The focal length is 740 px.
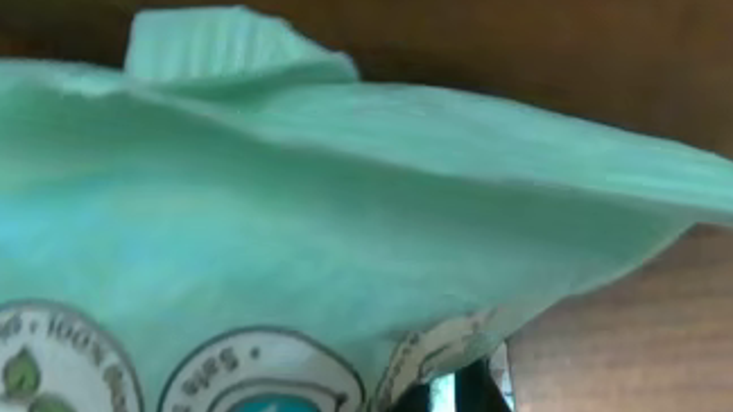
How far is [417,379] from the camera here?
8.0cm

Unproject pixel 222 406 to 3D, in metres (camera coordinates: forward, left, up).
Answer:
(0.078, 0.015, -0.021)

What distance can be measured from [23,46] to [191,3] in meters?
0.017

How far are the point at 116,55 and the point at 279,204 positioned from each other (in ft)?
0.071

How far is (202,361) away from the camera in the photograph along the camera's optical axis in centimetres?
7.7

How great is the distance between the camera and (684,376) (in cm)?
10.0

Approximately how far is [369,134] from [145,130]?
2.1cm

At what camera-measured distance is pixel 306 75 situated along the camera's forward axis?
0.236 ft

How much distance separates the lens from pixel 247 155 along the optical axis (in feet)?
0.236

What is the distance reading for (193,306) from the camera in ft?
0.248

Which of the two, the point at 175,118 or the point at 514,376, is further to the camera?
the point at 514,376

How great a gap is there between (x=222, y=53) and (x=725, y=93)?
0.054 m

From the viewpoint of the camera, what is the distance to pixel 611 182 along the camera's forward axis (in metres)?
0.079

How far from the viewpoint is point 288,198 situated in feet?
0.241

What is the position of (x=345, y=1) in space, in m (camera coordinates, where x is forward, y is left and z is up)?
(0.071, 0.002, 0.020)

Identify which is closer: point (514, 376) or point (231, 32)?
point (231, 32)

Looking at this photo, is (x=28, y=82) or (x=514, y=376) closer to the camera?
(x=28, y=82)

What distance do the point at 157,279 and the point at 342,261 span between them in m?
0.018

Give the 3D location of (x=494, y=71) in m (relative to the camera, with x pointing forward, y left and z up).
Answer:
(0.075, -0.013, 0.014)

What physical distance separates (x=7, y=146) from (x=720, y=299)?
3.33 inches

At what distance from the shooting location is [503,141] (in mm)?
75
